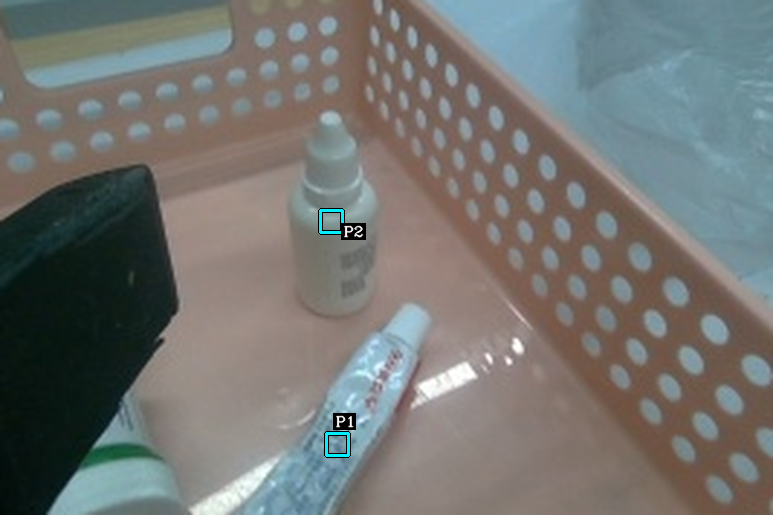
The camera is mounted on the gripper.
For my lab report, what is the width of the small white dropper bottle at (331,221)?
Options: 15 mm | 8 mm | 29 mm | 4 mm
29 mm
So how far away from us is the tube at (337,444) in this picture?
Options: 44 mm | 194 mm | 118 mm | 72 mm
194 mm
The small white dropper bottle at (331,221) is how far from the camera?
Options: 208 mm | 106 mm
208 mm
